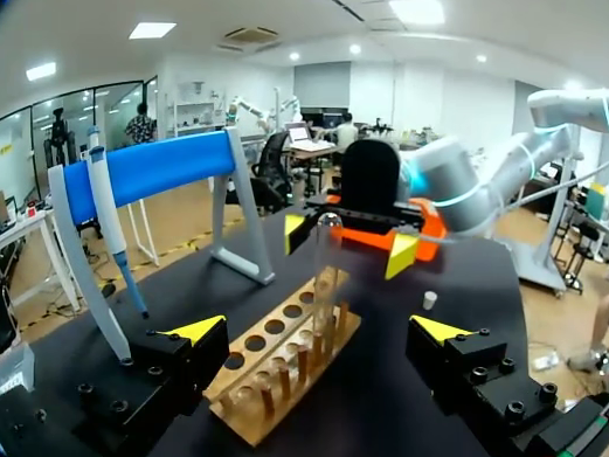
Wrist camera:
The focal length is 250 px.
With the spot at x=509, y=241 set to zero depth, the spot at x=361, y=89 sits at 294cm.
In the comparison between the spot at x=407, y=392 and the spot at x=504, y=95, the closer to the camera is the spot at x=407, y=392.
From where the picture was taken, the spot at x=184, y=81 is about 366cm away.
The distance between the camera and the spot at x=265, y=192 comes out to 173cm.
In this image, the depth of the spot at x=403, y=85 is roughly 423cm.
